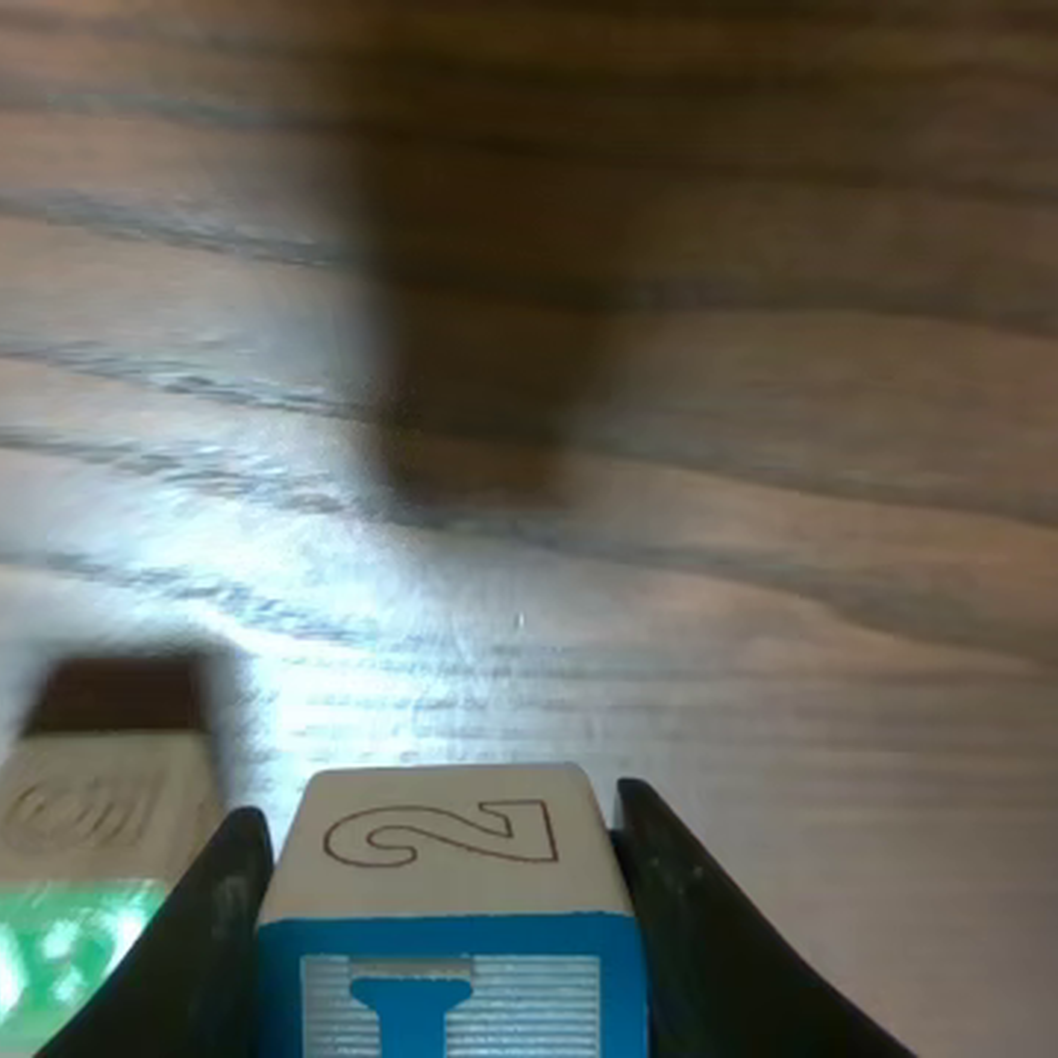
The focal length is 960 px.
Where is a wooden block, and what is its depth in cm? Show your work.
Location: (445, 915)
Opposite edges: (263, 911), (630, 911)
Apparent size = 630 - 263 = 367 px
Actual size ~ 2.7 cm
Depth = focal length * actual size / apparent size = 960 * 2.7 / 367 = 7.1 cm
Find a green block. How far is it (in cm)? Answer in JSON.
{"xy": [33, 941], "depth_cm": 12.1}
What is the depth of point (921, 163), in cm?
11.0
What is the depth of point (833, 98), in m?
0.107
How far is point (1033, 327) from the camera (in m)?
0.119
